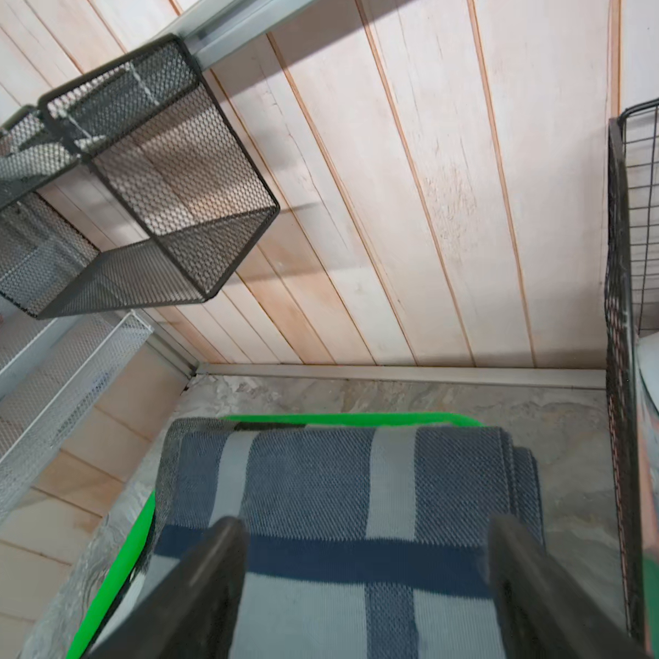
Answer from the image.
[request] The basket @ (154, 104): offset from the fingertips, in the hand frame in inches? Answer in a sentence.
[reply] Expressed in the hand's own frame, the displacement to the basket @ (154, 104) is 6.0 in to the left, 4.0 in up and 8.9 in forward.
